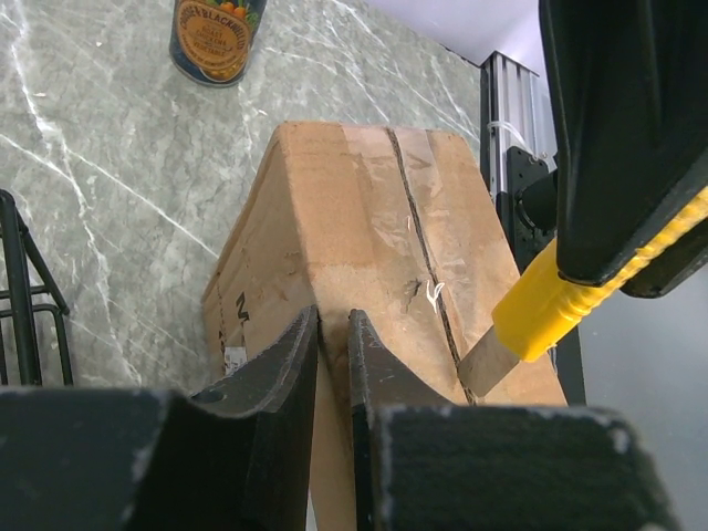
Compared to the tin can seen at (212,30), is the box seen at (374,220) more to the left or to the right in this photo?
Right
Going from the tin can seen at (212,30) to the yellow utility knife seen at (544,304), what are the camera-frame left/right, up/down and forward/back distances? Measure in m.
Right by 0.171m, then down by 0.211m, then back by 0.244m
To reach the tin can seen at (212,30) in this image, which way should the box seen at (374,220) go vertically?
Up
Would a 0.08m advance along the gripper axis leave the fingertips short of the level of the box seen at (374,220)? Answer yes or no.
No
